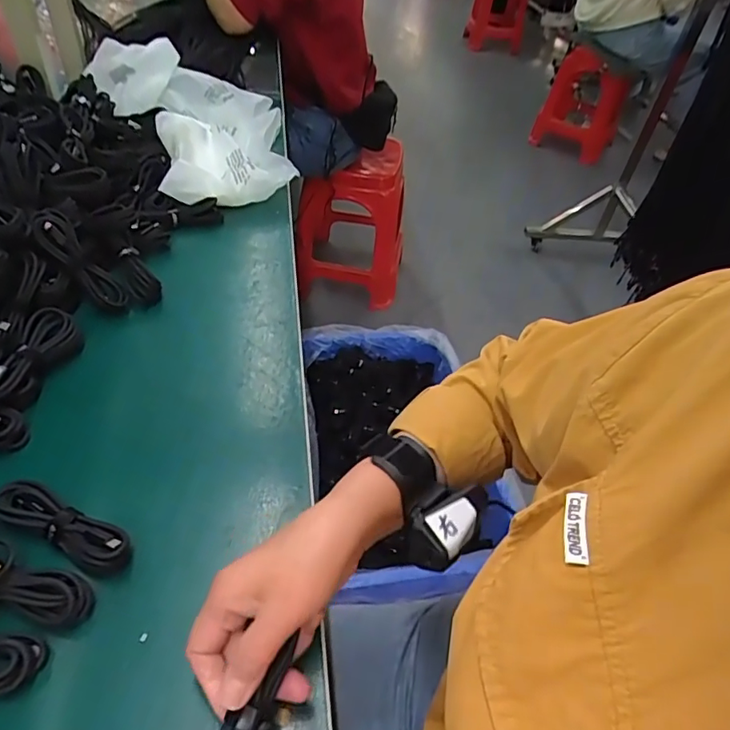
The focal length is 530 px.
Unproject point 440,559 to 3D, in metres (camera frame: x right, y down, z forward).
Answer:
(0.046, 0.119, 0.323)

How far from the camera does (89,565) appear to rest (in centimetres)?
36.3

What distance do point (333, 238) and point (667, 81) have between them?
1.248 meters

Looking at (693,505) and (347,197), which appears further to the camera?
(347,197)

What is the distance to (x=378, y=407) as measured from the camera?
3.952ft

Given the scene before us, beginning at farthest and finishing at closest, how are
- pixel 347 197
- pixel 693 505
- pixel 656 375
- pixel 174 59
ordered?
pixel 347 197
pixel 174 59
pixel 656 375
pixel 693 505

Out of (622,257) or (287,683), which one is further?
(622,257)

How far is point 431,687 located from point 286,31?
1136 millimetres

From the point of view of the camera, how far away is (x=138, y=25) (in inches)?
39.54

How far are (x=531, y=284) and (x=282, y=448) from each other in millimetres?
1612

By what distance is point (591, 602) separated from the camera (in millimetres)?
202

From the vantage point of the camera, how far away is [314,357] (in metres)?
1.222

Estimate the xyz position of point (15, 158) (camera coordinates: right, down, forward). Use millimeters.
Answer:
(-336, -198, 506)

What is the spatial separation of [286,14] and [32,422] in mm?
922

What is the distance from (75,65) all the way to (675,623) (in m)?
1.026

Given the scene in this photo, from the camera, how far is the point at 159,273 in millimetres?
586

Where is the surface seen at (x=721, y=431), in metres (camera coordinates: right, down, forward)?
(0.134, 0.025, 0.198)

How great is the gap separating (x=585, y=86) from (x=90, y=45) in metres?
1.787

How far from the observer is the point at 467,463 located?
376mm

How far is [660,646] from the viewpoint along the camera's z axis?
18.2 centimetres

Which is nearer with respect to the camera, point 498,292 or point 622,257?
point 622,257

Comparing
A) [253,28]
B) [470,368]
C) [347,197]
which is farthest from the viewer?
[347,197]

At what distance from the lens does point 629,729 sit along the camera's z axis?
177 millimetres
